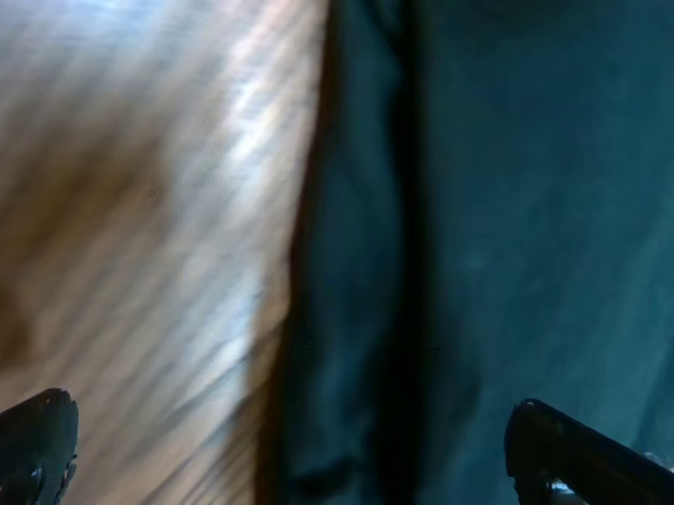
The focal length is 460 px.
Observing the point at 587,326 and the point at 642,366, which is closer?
the point at 587,326

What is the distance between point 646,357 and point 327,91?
16.6 centimetres

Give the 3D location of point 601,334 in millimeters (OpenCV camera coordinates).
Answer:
(94, 29, 172)

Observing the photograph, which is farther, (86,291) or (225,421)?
(225,421)

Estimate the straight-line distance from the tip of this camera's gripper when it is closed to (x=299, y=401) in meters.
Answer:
0.037

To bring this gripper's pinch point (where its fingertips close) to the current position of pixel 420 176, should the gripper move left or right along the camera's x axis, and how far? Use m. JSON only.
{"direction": "right", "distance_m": 0.031}

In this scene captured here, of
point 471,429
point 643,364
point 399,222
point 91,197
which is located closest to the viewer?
point 91,197

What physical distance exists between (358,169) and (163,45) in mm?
54

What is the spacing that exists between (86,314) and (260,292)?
44 mm

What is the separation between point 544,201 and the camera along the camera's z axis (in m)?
0.139

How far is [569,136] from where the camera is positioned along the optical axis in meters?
0.137

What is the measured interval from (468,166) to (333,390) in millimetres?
71

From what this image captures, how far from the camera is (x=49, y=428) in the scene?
8.0 centimetres

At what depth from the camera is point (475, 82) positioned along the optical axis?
11.8cm

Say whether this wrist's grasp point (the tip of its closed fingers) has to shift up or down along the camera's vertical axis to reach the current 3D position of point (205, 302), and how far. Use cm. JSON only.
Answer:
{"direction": "up", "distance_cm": 2.1}

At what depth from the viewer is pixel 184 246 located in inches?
4.33

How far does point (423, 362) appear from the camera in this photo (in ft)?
0.432

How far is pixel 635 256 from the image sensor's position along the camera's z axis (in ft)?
0.549

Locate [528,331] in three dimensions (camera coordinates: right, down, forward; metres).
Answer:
(0.061, 0.025, 0.151)

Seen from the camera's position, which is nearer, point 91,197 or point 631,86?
point 91,197

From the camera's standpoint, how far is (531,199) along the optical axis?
137mm

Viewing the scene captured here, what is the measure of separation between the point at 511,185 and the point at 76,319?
0.119m

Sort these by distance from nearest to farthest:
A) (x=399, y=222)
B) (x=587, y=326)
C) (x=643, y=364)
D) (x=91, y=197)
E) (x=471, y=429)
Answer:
(x=91, y=197) → (x=399, y=222) → (x=471, y=429) → (x=587, y=326) → (x=643, y=364)

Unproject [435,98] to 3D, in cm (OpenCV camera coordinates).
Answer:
(2.4, -3.8, 11.4)

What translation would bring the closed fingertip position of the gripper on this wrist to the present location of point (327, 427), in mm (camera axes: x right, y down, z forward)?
(7, 16, 36)

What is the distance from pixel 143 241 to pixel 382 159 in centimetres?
6.3

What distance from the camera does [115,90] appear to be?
0.308 ft
